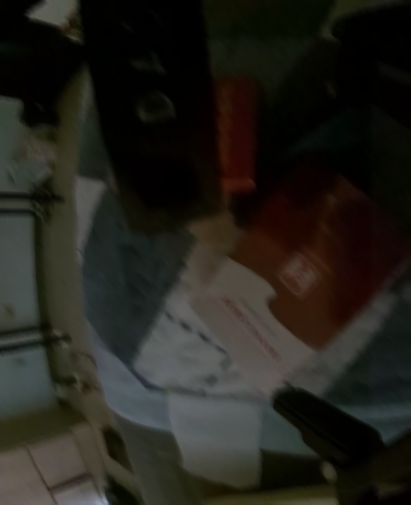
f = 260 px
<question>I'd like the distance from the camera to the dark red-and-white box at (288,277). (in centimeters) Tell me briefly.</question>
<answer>Around 10.0cm.</answer>
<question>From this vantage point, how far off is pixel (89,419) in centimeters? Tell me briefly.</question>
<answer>The depth is 125.6cm.</answer>
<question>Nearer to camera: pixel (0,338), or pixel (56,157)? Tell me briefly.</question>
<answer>The nearer one is pixel (0,338).</answer>
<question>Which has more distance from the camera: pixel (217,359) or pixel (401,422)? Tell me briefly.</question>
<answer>It's pixel (217,359).</answer>
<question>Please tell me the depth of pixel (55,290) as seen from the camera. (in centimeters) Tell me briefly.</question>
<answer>Approximately 147.2cm.</answer>
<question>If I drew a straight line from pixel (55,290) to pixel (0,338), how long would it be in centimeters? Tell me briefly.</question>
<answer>About 54.3cm, straight-line.</answer>
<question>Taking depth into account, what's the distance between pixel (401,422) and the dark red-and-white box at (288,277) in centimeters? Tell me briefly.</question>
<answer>It's about 10.2cm.</answer>
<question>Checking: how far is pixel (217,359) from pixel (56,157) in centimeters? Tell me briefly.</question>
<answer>The distance is about 194.2cm.</answer>
